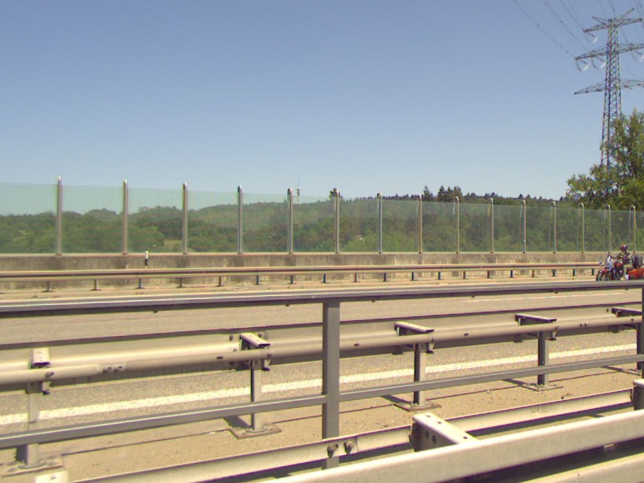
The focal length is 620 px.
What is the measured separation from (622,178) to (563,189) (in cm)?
753

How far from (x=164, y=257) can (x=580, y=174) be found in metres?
54.6

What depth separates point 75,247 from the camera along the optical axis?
73.2 feet

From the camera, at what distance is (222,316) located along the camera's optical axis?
1273 centimetres

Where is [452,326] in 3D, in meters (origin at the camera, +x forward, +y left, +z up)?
(5.52, -1.18, -0.74)

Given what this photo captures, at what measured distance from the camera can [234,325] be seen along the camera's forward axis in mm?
11305

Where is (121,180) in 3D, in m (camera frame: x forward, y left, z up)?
(22.66, 6.84, 2.05)

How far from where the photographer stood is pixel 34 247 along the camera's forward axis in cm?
2177

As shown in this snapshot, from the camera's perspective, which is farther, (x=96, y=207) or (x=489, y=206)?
(x=489, y=206)

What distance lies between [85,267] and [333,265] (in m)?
8.56

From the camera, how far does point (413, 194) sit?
1075 inches

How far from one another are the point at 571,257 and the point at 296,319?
23.1 m

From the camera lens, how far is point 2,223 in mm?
21457

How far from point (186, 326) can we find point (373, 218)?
16234mm

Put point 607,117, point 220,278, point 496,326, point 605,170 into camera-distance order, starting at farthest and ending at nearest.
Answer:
point 607,117 → point 605,170 → point 220,278 → point 496,326

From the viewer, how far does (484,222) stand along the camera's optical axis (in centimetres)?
2904

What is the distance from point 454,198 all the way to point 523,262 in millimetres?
4356

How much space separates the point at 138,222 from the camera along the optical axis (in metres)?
22.9

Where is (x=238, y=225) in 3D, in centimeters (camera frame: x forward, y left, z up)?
(2431, 310, 59)

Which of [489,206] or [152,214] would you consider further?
[489,206]

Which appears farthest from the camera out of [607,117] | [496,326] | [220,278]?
[607,117]

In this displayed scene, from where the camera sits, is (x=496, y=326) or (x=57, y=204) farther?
(x=57, y=204)

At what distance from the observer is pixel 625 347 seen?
7.86 m
